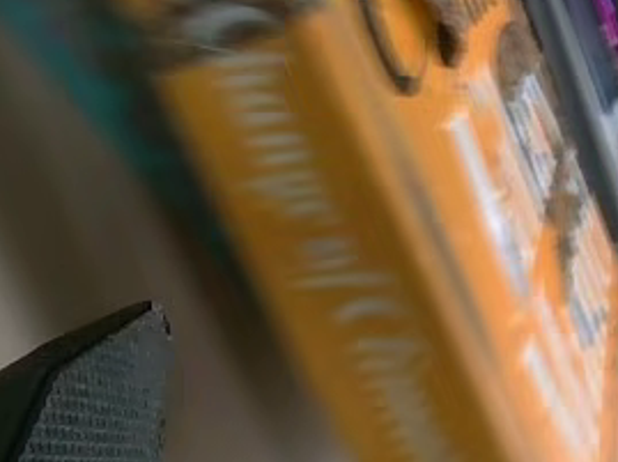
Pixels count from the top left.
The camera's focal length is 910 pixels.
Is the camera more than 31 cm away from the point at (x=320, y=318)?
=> no
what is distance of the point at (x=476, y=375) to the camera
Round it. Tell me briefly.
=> The camera is separated from the point at (x=476, y=375) by 13 cm.
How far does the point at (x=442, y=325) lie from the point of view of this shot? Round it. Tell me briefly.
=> In camera coordinates, the point at (x=442, y=325) has a depth of 13 cm.
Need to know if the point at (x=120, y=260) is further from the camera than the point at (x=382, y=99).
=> yes
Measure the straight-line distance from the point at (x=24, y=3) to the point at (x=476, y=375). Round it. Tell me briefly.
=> From the point at (x=24, y=3) to the point at (x=476, y=375) it is 10 cm.
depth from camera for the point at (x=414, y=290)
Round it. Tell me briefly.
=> In camera coordinates, the point at (x=414, y=290) has a depth of 13 cm.
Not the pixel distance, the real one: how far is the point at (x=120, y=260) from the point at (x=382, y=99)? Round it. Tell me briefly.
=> The estimated distance from the point at (x=382, y=99) to the point at (x=120, y=260) is 8 cm.
